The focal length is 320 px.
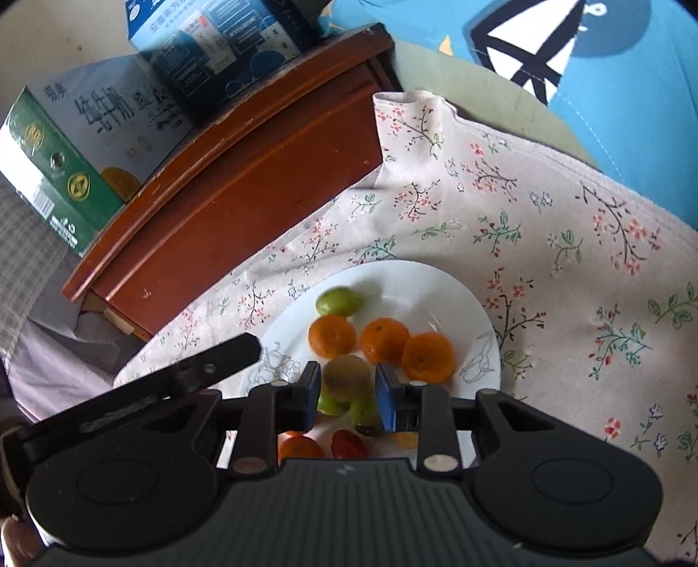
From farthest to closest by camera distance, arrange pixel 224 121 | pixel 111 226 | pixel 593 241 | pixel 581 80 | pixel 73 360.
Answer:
pixel 73 360 > pixel 111 226 > pixel 224 121 > pixel 593 241 > pixel 581 80

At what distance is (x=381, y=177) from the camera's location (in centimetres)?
34.8

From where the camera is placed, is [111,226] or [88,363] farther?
[88,363]

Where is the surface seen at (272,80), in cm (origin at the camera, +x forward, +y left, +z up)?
(25.6, 6.8, 20.2)

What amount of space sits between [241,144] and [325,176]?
101 mm

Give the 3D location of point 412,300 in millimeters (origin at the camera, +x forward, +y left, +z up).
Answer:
(238, -51, -5)

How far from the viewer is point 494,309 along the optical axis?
209 mm

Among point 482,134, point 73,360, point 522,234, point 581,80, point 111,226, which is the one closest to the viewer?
point 581,80

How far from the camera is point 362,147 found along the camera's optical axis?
33.2 cm

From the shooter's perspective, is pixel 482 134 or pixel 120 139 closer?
pixel 482 134

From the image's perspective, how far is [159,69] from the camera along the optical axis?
1.305ft

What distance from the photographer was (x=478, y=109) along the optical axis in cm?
19.6

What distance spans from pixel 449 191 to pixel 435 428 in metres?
0.266

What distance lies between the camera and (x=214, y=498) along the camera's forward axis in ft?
0.147

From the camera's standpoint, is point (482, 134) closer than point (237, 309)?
Yes

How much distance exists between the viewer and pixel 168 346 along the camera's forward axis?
39.8cm

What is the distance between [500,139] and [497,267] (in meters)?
0.095

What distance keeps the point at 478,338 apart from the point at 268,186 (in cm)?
26.3

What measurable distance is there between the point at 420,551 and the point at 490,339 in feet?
0.544

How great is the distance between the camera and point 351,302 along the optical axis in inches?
9.92

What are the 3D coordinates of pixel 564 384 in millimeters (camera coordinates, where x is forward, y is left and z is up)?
(153, -129, -53)

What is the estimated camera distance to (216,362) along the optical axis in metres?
0.142

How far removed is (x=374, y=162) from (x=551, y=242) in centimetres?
22.2
